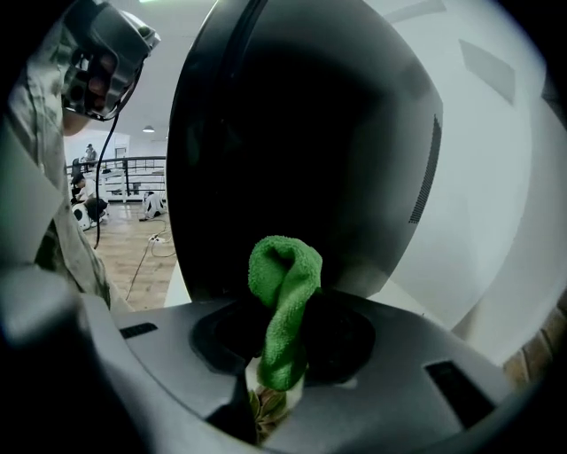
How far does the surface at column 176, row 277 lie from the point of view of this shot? Approx. 246 mm.
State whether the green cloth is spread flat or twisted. Twisted and bunched up
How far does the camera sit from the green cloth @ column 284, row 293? Approx. 81 mm.
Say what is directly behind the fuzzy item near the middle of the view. A large, glossy black curved object is directly behind it.
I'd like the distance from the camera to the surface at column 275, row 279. Approx. 85 mm.
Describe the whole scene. A green cloth is in front of a large black curved object, with the grey parts of a gripper along the bottom of the view. At the left, someone's hand is on a dark device with a cable hanging from it. Behind that is a bright room with a wooden floor, and the right side shows pale walls.
